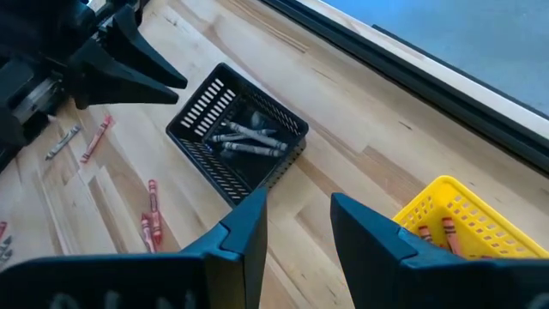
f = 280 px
With depth measured from the camera, does `depth(the reddish-orange crayon near column 147, row 239) > depth(the orange-red crayon near column 449, row 226)` hold?
Yes
To crop this photo so the orange-red crayon near column 449, row 226 is cut out but the reddish-orange crayon near column 147, row 239 stays in, which side should be trimmed: right or left?
Right
From the camera's view, which side of the orange-red crayon near column 449, row 226 should I push, left or right, to slide it toward the reddish-orange crayon near column 147, row 239?
Right
In a depth image where larger numbers mean farther from the camera, which would have the smaller value, the reddish-orange crayon near column 147, row 239 or the orange-red crayon near column 449, row 226?
The orange-red crayon
